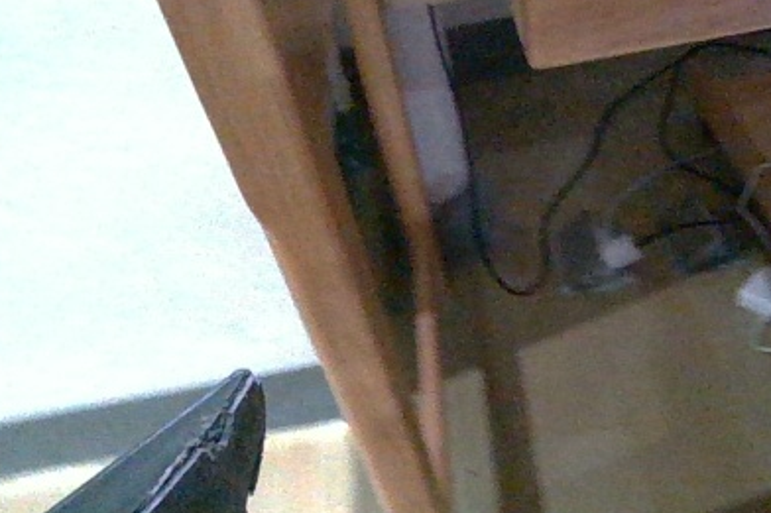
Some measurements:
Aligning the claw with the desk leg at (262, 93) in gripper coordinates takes 0.098 metres left and 0.028 metres down.
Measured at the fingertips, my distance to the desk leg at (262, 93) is 0.226 metres.
